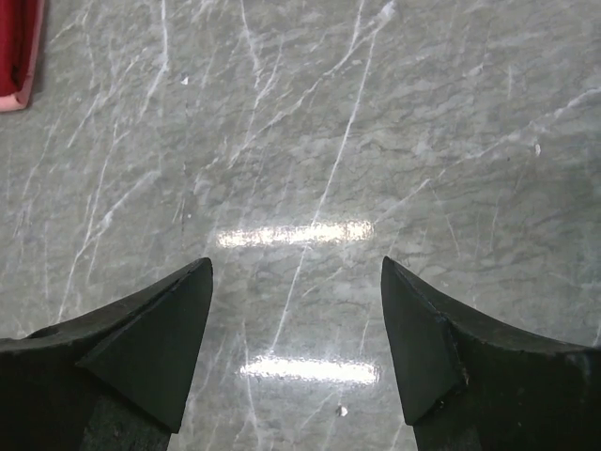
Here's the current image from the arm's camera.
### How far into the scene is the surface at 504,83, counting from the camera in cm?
29.9 centimetres.

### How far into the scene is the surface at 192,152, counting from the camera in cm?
40.6 centimetres.

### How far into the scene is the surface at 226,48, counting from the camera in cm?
40.9 centimetres.

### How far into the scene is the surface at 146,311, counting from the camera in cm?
9.2 centimetres.

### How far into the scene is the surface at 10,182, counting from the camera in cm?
52.1 centimetres.

